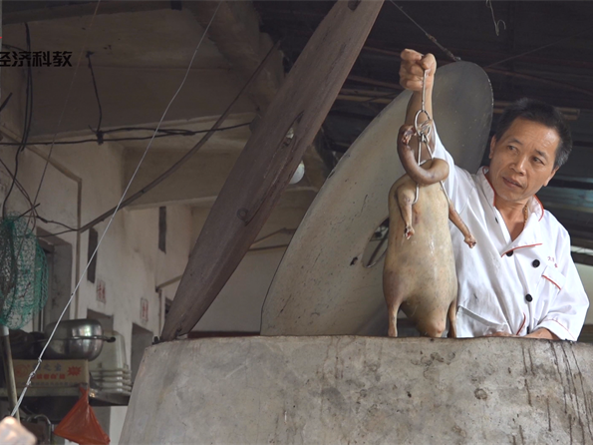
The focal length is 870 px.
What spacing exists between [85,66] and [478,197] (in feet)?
14.4

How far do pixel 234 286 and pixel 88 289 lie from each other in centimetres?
385

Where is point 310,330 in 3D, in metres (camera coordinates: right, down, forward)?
(0.04, 0.31, 2.51)

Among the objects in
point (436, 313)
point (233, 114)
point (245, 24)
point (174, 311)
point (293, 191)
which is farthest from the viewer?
point (293, 191)

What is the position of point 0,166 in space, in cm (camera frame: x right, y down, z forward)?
(-190, -36, 557)

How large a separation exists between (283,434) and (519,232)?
38.6 inches

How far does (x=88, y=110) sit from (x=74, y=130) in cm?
19

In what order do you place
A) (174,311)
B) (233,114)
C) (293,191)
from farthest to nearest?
1. (293,191)
2. (233,114)
3. (174,311)

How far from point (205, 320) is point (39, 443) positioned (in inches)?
222

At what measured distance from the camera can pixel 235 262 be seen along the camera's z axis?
100 inches

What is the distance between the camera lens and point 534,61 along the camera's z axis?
16.1ft

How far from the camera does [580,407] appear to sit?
1748 millimetres

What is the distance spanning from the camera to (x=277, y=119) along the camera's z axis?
8.50 feet

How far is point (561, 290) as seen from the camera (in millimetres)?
2334

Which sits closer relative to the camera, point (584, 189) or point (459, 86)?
point (459, 86)

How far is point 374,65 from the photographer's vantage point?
5635mm

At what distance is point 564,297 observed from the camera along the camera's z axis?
2.34 meters

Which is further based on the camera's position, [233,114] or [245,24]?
[233,114]

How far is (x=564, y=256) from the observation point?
241cm

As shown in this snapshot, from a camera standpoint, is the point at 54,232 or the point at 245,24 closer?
the point at 245,24

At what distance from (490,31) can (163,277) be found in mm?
5621

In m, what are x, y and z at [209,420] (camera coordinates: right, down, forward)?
(-0.18, 0.40, 1.75)

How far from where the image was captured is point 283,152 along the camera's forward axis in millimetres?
2547
